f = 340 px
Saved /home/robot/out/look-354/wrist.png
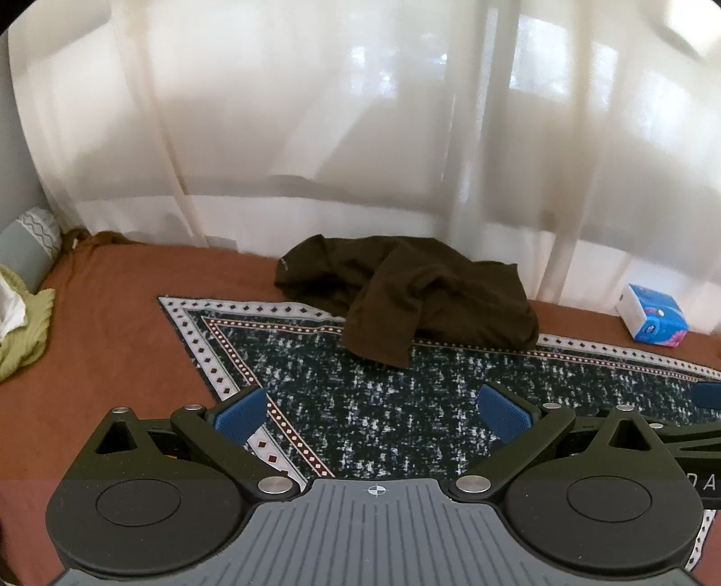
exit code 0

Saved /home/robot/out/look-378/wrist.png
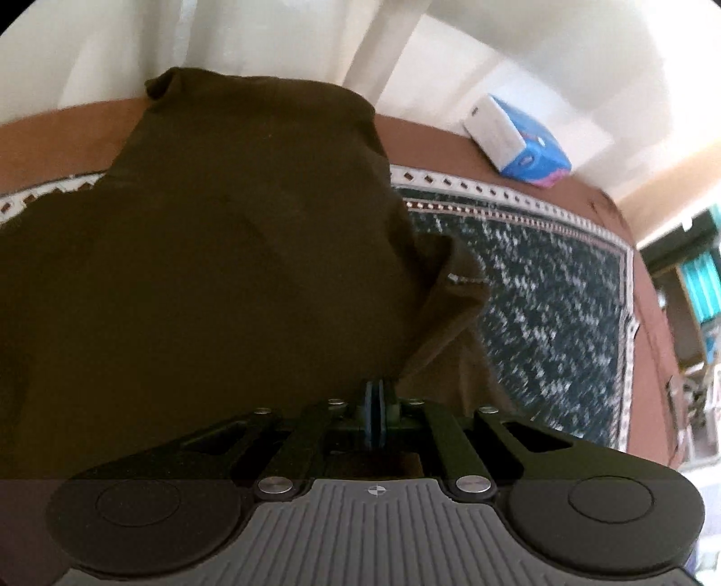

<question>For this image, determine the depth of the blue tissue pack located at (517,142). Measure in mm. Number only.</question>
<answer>313</answer>
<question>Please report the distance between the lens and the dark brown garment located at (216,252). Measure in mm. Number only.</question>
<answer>156</answer>
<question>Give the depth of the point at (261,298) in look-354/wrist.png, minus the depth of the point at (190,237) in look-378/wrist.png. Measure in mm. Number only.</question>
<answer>338</answer>
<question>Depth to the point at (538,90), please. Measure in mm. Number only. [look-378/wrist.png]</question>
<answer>325</answer>
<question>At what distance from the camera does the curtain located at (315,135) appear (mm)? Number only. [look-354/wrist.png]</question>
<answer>403</answer>
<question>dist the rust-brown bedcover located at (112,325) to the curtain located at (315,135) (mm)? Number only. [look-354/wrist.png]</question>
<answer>432</answer>
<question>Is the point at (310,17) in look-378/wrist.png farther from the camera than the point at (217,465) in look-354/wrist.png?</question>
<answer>Yes.</answer>
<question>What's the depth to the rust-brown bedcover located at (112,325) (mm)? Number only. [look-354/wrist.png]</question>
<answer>419</answer>
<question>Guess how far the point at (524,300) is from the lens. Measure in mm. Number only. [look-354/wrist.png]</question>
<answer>411</answer>
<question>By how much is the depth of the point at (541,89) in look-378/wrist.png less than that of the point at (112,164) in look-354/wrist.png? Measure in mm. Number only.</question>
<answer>127</answer>
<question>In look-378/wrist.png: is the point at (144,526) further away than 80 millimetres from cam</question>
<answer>No.</answer>
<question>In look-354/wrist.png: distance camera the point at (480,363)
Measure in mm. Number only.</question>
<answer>419</answer>
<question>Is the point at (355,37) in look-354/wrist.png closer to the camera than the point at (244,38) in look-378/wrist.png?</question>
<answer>No.</answer>
